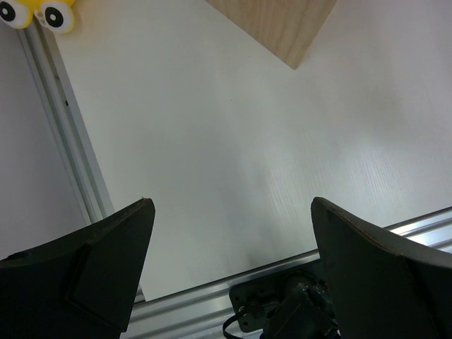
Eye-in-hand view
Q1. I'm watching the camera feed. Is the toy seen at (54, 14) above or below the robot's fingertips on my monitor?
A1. above

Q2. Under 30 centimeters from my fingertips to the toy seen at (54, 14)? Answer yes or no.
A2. no

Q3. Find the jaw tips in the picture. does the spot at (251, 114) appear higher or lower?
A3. higher

